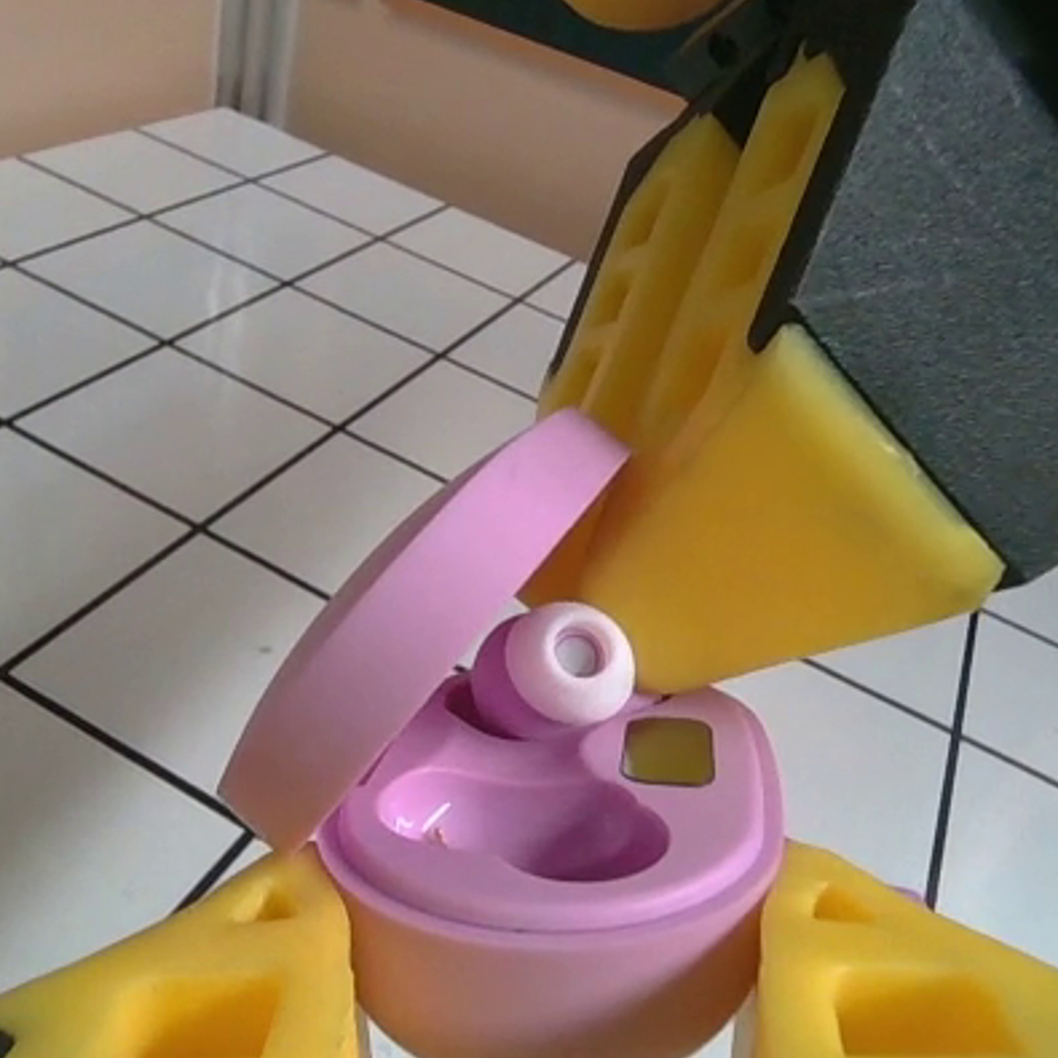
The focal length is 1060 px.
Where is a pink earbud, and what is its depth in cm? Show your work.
Position in the image: (558, 668)
Endpoints: (472, 691), (630, 649)
Size in pixels = √((630 − 472)² + (691 − 649)²) = 163 px
Actual size ≈ 1.6 cm
Distance from the camera = focal length × actual size / size in pixels = 1060 × 1.6 / 163 = 10.4 cm
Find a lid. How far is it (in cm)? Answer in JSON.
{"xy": [427, 595], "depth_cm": 7.9}
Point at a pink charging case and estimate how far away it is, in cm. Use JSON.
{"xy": [550, 842], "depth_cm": 9.2}
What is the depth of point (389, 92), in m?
0.783
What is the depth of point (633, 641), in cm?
11.2
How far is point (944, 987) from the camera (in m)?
0.069
